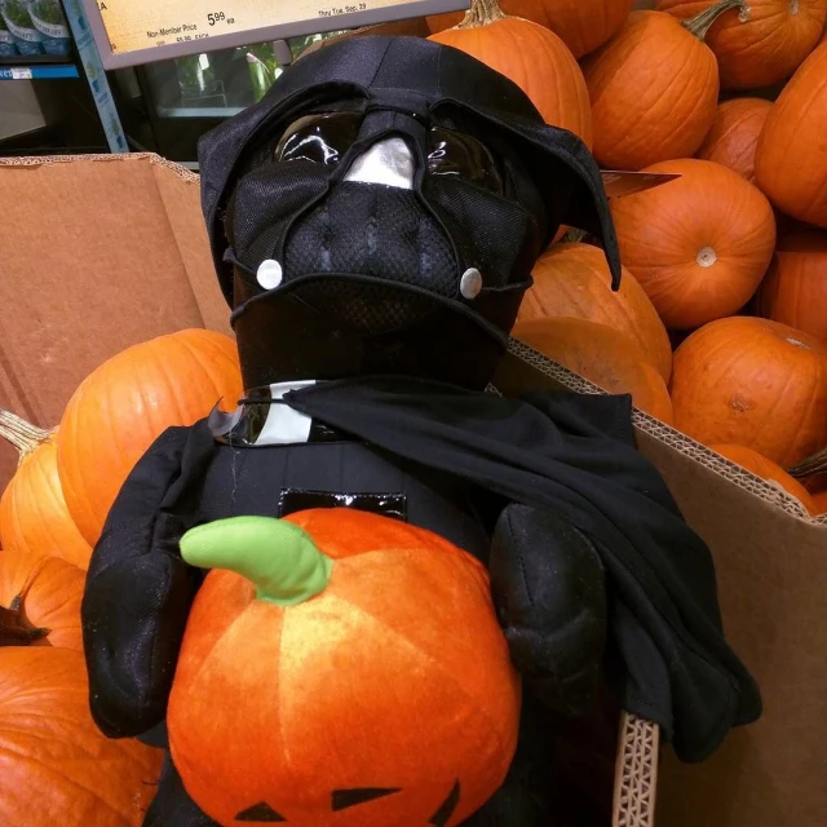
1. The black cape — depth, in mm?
roughly 796 mm
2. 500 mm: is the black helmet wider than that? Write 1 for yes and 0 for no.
0
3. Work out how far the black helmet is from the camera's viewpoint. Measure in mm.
roughly 775 mm
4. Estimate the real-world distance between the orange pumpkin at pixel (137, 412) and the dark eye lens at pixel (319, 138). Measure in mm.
roughly 415 mm
